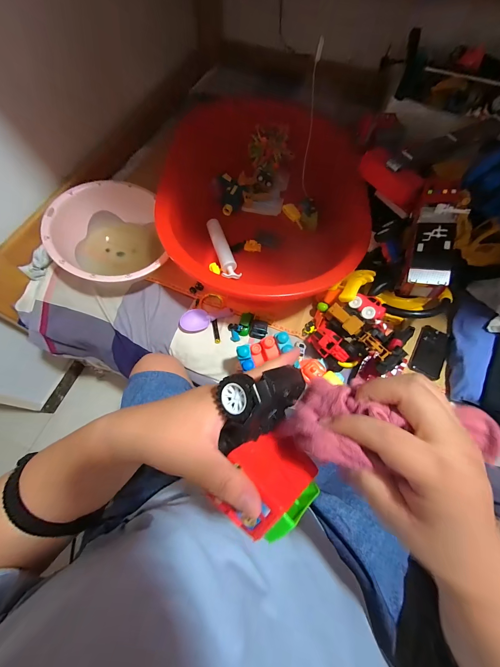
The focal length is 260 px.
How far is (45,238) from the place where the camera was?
59.6cm

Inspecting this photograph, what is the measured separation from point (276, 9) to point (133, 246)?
1055 mm

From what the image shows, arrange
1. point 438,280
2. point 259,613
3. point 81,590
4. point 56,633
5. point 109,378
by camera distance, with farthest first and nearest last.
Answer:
1. point 109,378
2. point 438,280
3. point 259,613
4. point 81,590
5. point 56,633

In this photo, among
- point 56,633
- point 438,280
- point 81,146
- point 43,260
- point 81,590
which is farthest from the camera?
point 81,146

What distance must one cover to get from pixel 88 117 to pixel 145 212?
1.288 ft

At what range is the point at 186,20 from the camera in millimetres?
847

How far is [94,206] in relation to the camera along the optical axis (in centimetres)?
70.3

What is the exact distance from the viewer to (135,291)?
0.705 m

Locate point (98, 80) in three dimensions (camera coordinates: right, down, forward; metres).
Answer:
(-0.470, -0.789, 0.796)

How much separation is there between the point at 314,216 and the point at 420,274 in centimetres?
41.4

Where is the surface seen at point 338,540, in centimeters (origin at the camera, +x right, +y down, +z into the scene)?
(15.5, 36.3, 44.8)

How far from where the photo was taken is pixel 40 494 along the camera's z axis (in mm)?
237

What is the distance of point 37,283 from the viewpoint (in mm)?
692

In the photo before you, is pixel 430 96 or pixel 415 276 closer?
pixel 415 276

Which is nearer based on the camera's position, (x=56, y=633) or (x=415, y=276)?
(x=56, y=633)

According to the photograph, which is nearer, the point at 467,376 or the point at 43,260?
the point at 467,376

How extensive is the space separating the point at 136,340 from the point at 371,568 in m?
0.668

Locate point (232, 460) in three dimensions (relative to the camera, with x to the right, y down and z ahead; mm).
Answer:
(-14, 101, 204)

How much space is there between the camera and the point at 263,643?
0.693 ft

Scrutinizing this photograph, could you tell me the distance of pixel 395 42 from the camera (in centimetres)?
83.4

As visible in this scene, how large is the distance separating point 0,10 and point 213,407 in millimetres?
1002

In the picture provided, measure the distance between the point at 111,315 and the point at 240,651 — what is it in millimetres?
658

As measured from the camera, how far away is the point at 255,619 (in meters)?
0.226
